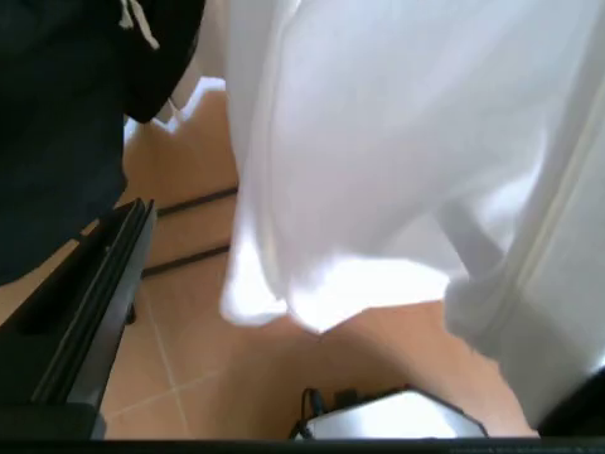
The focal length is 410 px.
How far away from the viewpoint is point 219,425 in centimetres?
108.1

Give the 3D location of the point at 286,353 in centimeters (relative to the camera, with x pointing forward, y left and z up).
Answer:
(112.7, 4.4, -34.4)

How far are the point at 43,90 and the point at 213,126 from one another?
96.3cm

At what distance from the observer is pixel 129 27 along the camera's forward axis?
0.443m

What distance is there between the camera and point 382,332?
1.143 m

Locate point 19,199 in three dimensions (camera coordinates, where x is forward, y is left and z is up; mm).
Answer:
(429, 309, 30)

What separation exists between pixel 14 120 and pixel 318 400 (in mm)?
770

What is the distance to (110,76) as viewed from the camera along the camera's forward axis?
461 mm

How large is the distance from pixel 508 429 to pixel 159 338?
94.4 centimetres

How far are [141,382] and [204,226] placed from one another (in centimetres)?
47.0

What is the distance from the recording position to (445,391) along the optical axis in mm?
1100

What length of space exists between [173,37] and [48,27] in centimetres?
22.0

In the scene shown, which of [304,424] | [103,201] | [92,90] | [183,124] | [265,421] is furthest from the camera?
[183,124]

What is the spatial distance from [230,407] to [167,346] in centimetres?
24.2

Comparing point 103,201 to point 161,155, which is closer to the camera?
point 103,201

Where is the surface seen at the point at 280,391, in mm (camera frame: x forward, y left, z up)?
(1103, 60, -439)

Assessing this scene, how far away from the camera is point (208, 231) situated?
1.211 meters

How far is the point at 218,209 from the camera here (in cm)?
123.1

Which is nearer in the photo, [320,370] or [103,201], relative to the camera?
[103,201]

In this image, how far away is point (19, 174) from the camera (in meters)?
0.409

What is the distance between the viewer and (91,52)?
1.353ft

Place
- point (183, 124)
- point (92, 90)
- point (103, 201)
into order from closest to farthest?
point (92, 90)
point (103, 201)
point (183, 124)

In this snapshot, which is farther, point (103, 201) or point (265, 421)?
point (265, 421)
